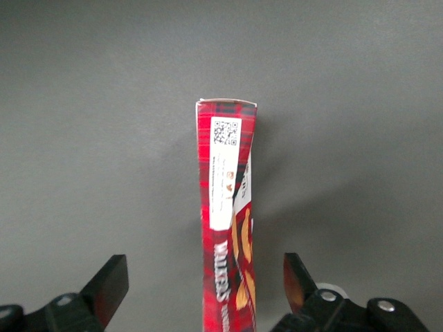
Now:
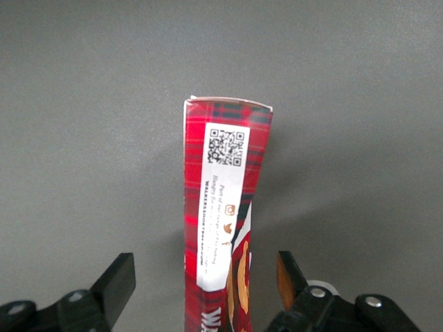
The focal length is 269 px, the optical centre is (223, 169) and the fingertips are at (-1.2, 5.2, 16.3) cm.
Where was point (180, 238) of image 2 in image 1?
[197, 208]
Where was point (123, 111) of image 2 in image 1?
[145, 110]
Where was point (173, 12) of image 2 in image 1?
[181, 26]
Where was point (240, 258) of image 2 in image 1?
[243, 220]
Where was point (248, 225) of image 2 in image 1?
[248, 195]
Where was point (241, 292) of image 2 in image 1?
[244, 247]
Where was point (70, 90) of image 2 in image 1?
[103, 95]
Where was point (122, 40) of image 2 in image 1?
[142, 54]
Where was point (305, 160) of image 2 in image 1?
[298, 147]
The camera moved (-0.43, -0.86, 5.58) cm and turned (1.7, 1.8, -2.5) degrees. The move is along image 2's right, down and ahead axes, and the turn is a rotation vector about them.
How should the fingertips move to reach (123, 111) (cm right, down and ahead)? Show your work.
Same point in image 1: (145, 110)
Lens distortion: small
Corrected for the turn = (145, 110) rotated by (-1.7, -1.8, 2.5) degrees = (139, 114)
Shift in x = 139 - 123 = 16 px
Pixels from centre = 139 - 223 = -84 px
Depth = (focal length · move right - pixels from centre · move ahead) / shift = (269 · (-0.43) - (-84) · 5.58) / 16 = (-115.67 - (-468.72)) / 16 = 353.05 / 16 = 22.1 cm
Right of the camera = (x - centre x) · depth / focal length = (123 - 223) · 22.1 / 269 = -8.2 cm
Down from the camera = (y - centre y) · depth / focal length = (111 - 169) · 22.1 / 269 = -4.8 cm
From the fingertips = (right, down, depth) - fingertips = (-8.2, -4.8, 22.1) - (-1.2, 5.2, 16.3) = (-7.0, -10.0, 5.8) cm
Is that point where the fingertips would close? no
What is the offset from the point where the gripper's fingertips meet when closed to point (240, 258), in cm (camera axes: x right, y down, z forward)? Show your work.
Same point in image 1: (243, 220)
Lens distortion: small
Corrected for the turn = (243, 220) rotated by (-1.7, -1.8, 2.5) degrees = (232, 229)
Shift in y = 229 - 258 = -29 px
Pixels from centre = 229 - 169 = 60 px
Depth = (focal length · move down - pixels from centre · move ahead) / shift = (269 · (-0.86) - 60 · 5.58) / (-29) = (-231.34 - 334.8) / (-29) = -566.14 / (-29) = 19.5 cm
Right of the camera = (x - centre x) · depth / focal length = (240 - 223) · 19.5 / 269 = 1.2 cm
Down from the camera = (y - centre y) · depth / focal length = (258 - 169) · 19.5 / 269 = 6.5 cm
From the fingertips = (right, down, depth) - fingertips = (1.2, 6.5, 19.5) - (-1.2, 5.2, 16.3) = (2.4, 1.3, 3.2) cm
Is that point where the fingertips would close? no
